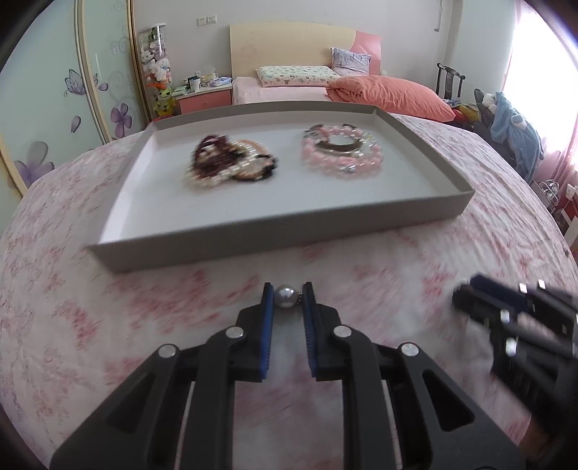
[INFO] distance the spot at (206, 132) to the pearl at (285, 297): 23.5 cm.
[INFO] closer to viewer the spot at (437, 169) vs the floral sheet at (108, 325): The floral sheet at (108, 325).
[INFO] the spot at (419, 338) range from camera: 10.9 cm.
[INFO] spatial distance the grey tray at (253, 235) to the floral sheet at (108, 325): 12.0 cm.
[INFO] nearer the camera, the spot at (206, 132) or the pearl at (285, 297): The pearl at (285, 297).
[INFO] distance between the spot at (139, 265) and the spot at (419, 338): 18.9 cm.
